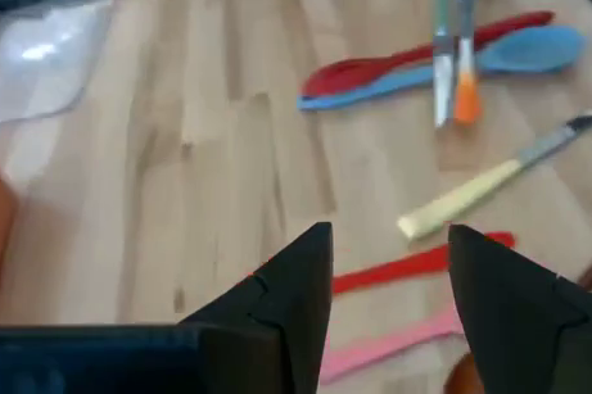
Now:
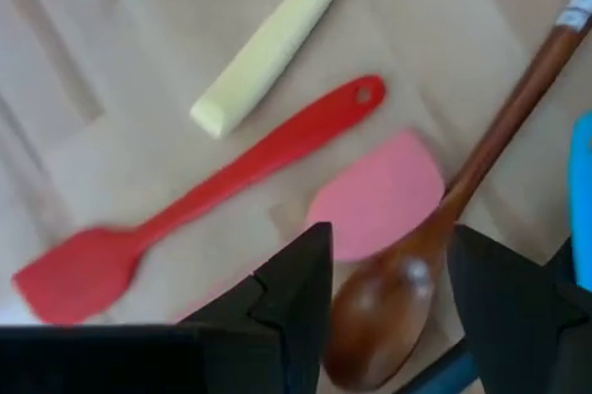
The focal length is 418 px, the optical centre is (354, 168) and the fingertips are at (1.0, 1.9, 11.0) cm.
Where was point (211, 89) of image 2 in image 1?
[413, 213]
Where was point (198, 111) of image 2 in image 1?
[401, 223]
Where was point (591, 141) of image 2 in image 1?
out of view
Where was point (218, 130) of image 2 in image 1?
[413, 234]
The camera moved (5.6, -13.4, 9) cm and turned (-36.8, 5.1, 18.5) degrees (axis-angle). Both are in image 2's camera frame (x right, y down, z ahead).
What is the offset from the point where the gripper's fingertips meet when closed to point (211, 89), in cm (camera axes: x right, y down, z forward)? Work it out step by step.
Match in image 1: (413, 213)
Lens distortion: small
Corrected for the turn = (413, 213) rotated by (36.8, -5.1, -18.5) degrees = (345, -93)
Shift in y = -93 - 89 = -182 px
Pixels from centre = -93 - 168 = -261 px
Depth = (focal length * move down - pixels from centre * move ahead) / shift = (418 * (-13.4) - (-261) * 9) / (-182) = (-5601.2 - (-2349)) / (-182) = -3252.2 / (-182) = 17.9 cm
Right of the camera = (x - centre x) * depth / focal length = (211 - 354) * 17.9 / 418 = -6.1 cm
Down from the camera = (y - centre y) * depth / focal length = (89 - 168) * 17.9 / 418 = -3.4 cm
From the fingertips = (right, down, depth) - fingertips = (-6.1, -3.4, 17.9) - (1.0, 1.9, 11.0) = (-7.1, -5.3, 6.9) cm
Would closing now pinch that exact spot? no
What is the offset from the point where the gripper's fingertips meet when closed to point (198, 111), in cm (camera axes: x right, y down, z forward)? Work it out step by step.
Match in image 1: (401, 223)
Lens distortion: small
Corrected for the turn = (401, 223) rotated by (36.8, -5.1, -18.5) degrees = (335, -76)
Shift in y = -76 - 111 = -187 px
Pixels from centre = -76 - 168 = -244 px
Depth = (focal length * move down - pixels from centre * move ahead) / shift = (418 * (-13.4) - (-244) * 9) / (-187) = (-5601.2 - (-2196)) / (-187) = -3405.2 / (-187) = 18.2 cm
Right of the camera = (x - centre x) * depth / focal length = (198 - 354) * 18.2 / 418 = -6.8 cm
Down from the camera = (y - centre y) * depth / focal length = (111 - 168) * 18.2 / 418 = -2.5 cm
From the fingertips = (right, down, depth) - fingertips = (-6.8, -2.5, 18.2) - (1.0, 1.9, 11.0) = (-7.8, -4.4, 7.2) cm
Would closing now pinch that exact spot? no
